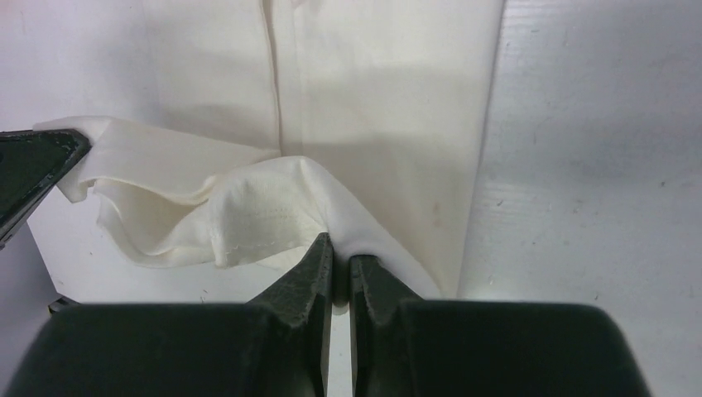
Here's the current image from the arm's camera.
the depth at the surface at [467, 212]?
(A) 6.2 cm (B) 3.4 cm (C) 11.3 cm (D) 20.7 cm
D
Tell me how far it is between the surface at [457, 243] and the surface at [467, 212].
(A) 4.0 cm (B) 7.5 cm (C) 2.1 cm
C
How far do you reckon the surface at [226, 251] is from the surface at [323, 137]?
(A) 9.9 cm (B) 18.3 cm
A
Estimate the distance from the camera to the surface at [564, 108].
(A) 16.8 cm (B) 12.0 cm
A
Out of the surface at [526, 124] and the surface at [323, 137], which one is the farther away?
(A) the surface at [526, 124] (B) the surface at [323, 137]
B
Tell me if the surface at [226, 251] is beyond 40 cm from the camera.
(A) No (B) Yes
A
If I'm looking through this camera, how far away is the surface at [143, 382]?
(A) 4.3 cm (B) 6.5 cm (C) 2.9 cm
C
